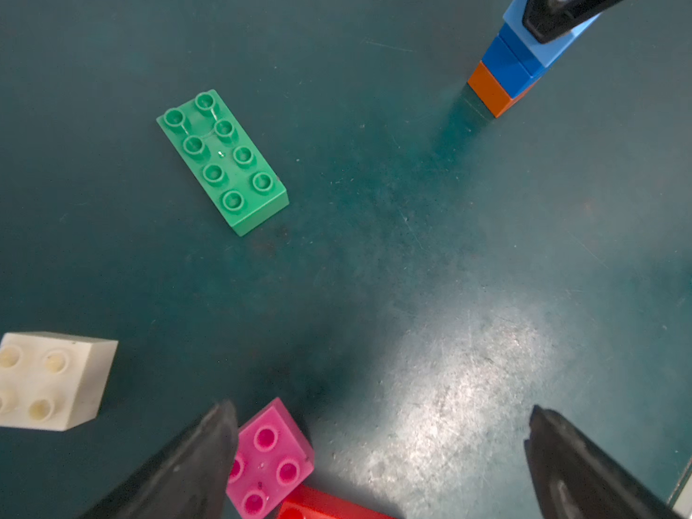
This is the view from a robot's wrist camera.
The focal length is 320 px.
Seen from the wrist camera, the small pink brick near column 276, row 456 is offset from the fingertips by 4.5 centimeters left.
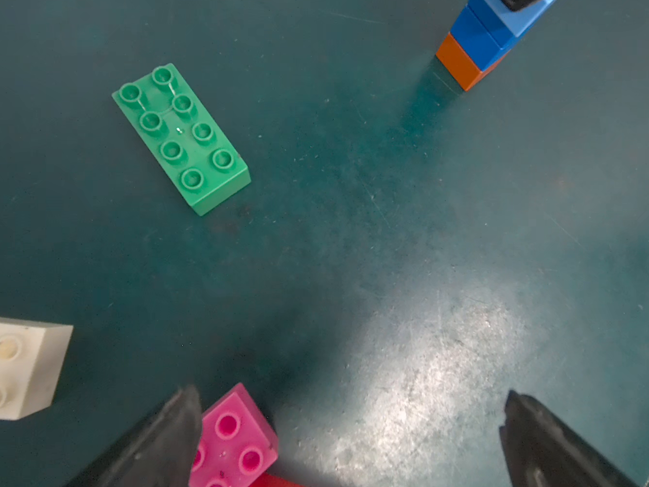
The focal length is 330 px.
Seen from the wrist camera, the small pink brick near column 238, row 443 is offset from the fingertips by 4.7 centimeters left.
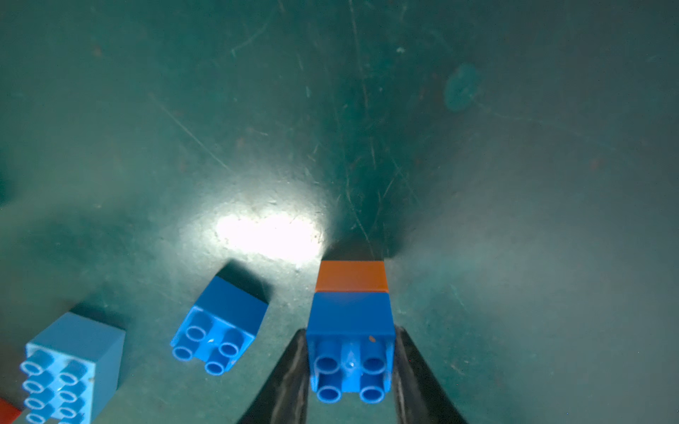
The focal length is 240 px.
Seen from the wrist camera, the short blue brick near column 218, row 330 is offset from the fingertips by 6.2 centimeters left.
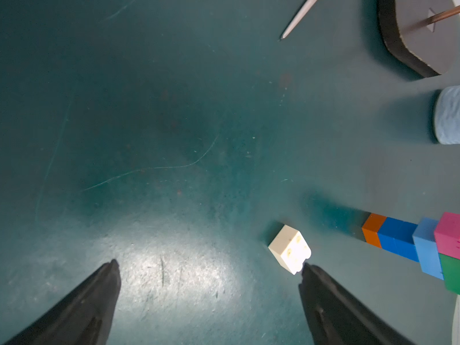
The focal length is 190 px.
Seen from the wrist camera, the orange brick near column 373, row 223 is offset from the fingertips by 23.2 centimeters right.
